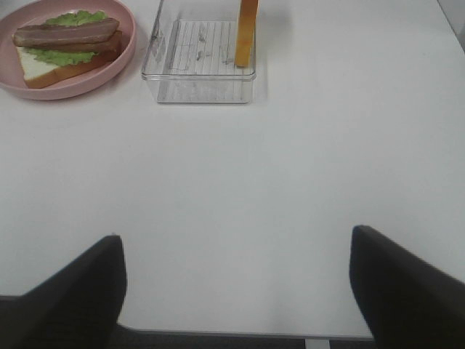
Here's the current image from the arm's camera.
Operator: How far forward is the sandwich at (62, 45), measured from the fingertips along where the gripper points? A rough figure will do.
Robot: About 39 centimetres along the axis.
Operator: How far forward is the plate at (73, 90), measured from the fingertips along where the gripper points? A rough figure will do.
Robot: About 35 centimetres along the axis.
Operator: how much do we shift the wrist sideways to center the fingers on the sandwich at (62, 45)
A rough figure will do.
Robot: I'd say 21 centimetres left.
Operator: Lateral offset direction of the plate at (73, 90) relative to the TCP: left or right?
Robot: For the plate at (73, 90), it's left.
